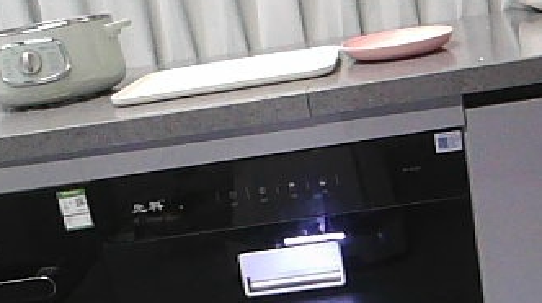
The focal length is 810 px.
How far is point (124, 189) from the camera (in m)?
1.269
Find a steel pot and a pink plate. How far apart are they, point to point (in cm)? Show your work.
Steel pot: pixel (43, 62), depth ≈ 139.7 cm
Pink plate: pixel (431, 41), depth ≈ 133.2 cm
Gap across the image ≈ 66.3 cm
Depth gap = 139.7 - 133.2 = 6.5 cm
Distance = sqrt(gap across the image^2 + depth gap^2) = sqrt(66.3^2 + 6.5^2) = 66.6 cm
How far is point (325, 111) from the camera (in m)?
1.206
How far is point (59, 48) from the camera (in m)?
1.404
